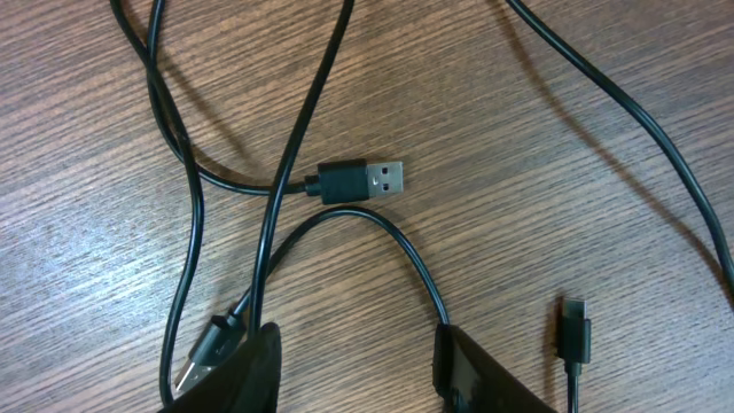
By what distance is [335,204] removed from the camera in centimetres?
13.9

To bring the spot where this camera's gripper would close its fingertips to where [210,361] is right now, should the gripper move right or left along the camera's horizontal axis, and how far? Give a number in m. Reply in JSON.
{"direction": "left", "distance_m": 0.054}

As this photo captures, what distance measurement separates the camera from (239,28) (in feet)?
0.447

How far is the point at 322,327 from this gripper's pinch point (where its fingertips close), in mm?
49

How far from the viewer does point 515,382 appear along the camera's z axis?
0.064m

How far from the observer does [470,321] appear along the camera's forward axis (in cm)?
14.1

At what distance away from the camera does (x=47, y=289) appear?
13.8cm

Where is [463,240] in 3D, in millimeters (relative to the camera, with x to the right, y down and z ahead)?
(38, 13, 140)

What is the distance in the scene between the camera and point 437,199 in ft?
0.458

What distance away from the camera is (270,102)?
5.40 inches

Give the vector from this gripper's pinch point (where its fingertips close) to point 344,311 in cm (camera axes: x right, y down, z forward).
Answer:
(-0.7, 0.5, 4.5)

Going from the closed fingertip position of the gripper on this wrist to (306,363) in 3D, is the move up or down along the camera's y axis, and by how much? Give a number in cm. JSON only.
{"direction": "down", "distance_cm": 2.5}

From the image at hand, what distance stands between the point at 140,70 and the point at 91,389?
12.1 cm

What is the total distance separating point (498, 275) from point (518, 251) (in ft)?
0.040

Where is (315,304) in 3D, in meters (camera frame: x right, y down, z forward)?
(-0.018, 0.037, 0.140)

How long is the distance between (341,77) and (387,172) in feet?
0.130

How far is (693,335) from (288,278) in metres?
0.158

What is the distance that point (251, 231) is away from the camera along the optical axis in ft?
0.455

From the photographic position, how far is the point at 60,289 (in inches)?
5.43

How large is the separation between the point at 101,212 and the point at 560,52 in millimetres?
179

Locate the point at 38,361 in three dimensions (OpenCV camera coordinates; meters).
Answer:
(-0.122, 0.059, 0.139)

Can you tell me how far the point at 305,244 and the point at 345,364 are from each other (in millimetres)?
48
